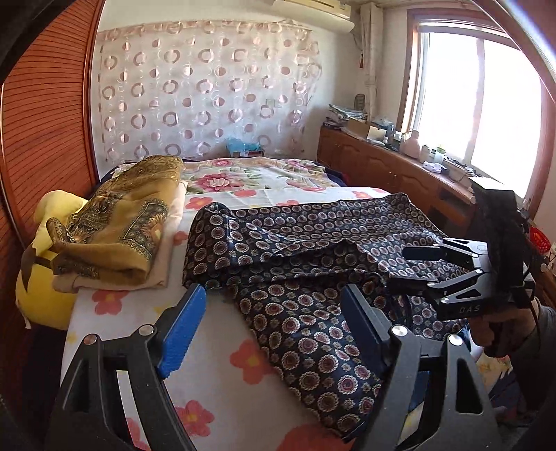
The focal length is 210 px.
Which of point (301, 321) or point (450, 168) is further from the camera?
point (450, 168)

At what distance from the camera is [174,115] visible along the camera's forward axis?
1.579 m

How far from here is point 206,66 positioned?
1409mm

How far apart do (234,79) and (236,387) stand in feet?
6.948

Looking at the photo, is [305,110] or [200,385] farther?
[305,110]

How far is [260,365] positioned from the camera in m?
0.155

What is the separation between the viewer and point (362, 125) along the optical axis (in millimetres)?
1604

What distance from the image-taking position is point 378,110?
1.744 metres

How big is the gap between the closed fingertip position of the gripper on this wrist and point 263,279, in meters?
0.087

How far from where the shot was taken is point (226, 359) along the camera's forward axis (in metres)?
0.156

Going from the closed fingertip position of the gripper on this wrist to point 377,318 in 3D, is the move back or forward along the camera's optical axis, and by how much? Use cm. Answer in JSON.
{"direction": "back", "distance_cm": 5.2}

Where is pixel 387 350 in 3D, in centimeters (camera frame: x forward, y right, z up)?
(6.2, 4.2, -4.3)

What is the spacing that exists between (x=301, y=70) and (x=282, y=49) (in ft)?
0.969

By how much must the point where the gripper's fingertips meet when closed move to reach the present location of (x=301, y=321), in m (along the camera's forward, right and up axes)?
(0.046, 0.025, -0.043)

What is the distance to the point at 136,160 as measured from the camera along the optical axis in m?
1.662

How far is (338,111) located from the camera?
1.811 m

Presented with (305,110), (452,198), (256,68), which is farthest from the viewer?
(305,110)

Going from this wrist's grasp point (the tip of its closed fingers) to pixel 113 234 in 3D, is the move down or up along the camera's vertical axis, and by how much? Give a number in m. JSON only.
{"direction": "up", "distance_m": 0.033}

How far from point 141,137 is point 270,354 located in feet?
6.909

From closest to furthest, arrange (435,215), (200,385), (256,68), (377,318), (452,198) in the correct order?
(377,318), (200,385), (452,198), (435,215), (256,68)

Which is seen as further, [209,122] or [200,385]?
[209,122]

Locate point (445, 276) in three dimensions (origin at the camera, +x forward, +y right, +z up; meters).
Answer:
(0.256, 0.276, -0.070)

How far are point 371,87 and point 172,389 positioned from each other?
8.056 ft

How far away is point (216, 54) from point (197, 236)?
1.999 m

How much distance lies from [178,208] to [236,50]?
194.7 cm

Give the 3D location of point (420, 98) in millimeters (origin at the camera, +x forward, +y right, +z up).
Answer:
(1319, 1354, 1231)

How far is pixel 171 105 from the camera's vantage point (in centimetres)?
152.0
